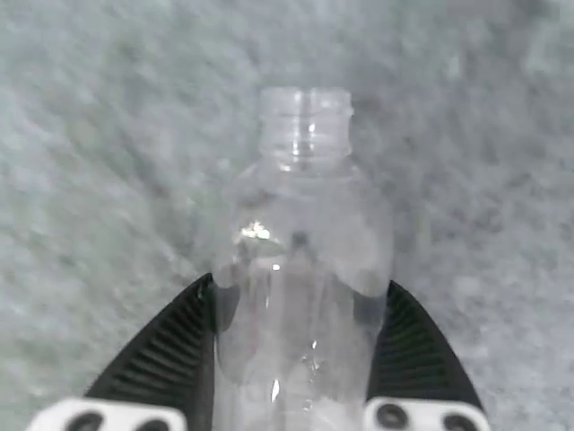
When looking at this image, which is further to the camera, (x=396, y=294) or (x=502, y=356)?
(x=502, y=356)

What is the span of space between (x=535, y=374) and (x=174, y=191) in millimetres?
145

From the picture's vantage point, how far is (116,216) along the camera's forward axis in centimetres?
12.1

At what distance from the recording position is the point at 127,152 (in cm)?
11.5

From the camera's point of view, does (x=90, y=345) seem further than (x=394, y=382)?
Yes

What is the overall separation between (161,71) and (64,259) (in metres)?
0.07

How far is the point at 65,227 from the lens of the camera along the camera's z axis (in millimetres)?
121

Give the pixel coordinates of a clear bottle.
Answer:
[306,179]

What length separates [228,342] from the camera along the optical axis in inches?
4.52

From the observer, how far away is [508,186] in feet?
0.41

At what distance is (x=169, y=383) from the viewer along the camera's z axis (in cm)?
8.5

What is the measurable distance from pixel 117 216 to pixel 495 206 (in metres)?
0.12

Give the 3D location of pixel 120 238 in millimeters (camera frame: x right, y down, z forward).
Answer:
(-53, 7, 124)

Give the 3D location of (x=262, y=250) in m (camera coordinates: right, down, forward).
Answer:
(-0.009, 0.009, 0.114)

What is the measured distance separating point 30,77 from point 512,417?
7.80 inches

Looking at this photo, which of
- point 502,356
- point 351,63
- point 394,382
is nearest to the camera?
point 394,382

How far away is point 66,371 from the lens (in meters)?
0.14

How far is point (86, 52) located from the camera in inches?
4.20
